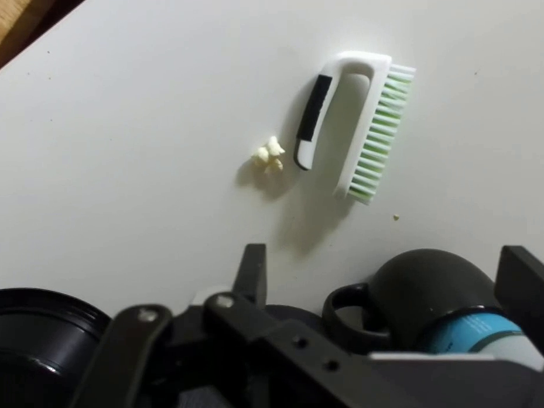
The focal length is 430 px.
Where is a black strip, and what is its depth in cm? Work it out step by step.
Pixel: (321, 88)
Edges: (303, 139), (324, 76)
Span in pixels = √((324 - 303)² + (139 - 76)²) = 66 px
Real span ≈ 4.7 cm
Distance = focal length · real span / span in pixels = 430 · 4.7 / 66 = 30.6 cm
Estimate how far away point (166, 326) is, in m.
0.10
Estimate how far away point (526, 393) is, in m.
0.08
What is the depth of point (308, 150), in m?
0.31
